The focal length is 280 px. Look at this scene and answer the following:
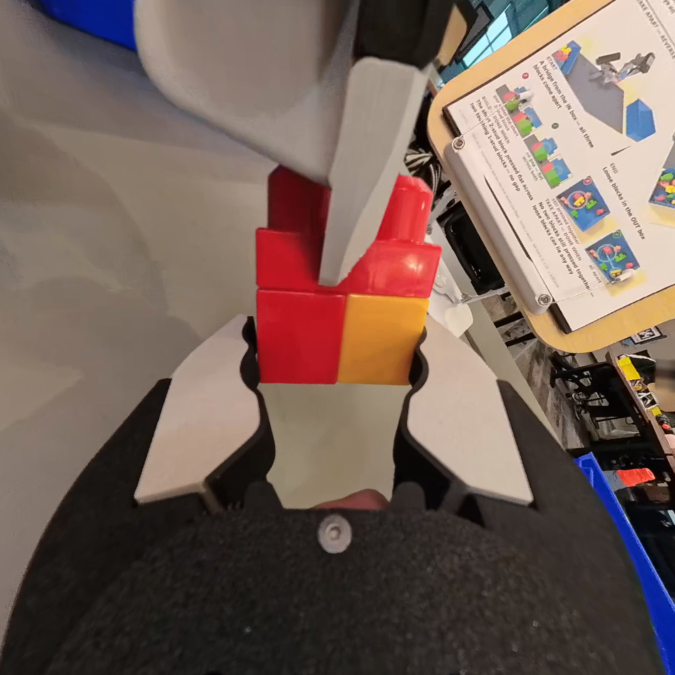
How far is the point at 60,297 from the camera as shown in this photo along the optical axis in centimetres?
13.9

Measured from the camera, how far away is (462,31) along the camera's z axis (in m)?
1.921

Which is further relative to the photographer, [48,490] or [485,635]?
[48,490]

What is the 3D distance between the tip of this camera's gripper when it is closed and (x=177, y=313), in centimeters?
10.2

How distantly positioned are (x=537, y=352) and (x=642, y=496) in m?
1.790

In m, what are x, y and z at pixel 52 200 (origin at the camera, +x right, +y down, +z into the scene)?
(-0.153, -0.073, 0.152)

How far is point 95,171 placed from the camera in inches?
6.82

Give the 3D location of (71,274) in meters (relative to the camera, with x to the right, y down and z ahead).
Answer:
(-0.137, -0.032, 0.146)

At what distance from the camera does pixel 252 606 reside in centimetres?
4.1

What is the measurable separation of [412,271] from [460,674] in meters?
0.090

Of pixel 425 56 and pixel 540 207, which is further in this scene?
pixel 540 207

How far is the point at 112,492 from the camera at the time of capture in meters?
0.059

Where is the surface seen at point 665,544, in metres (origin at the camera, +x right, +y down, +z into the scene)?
(2.173, 1.374, 1.877)

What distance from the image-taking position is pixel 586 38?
292 millimetres

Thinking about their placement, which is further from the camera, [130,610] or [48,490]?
[48,490]

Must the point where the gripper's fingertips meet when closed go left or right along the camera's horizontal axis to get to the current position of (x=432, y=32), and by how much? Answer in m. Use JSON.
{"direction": "right", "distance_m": 0.017}

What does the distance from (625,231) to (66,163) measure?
1.560ft

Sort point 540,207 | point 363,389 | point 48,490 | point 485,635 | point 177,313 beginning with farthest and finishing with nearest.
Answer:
1. point 540,207
2. point 363,389
3. point 177,313
4. point 48,490
5. point 485,635

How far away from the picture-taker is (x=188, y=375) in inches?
3.51

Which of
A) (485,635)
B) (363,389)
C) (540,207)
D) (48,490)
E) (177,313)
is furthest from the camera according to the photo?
(540,207)

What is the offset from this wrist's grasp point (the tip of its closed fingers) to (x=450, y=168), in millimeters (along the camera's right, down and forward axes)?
(130, -183, 180)

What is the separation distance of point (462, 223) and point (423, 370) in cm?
189.0

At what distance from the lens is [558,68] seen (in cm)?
29.9

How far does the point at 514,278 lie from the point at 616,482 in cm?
172.1

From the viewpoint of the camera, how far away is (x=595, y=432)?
422.7cm

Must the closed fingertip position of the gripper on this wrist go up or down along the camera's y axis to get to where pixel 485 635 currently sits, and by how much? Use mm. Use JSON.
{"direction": "down", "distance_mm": 51}

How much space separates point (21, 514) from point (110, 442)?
0.085m
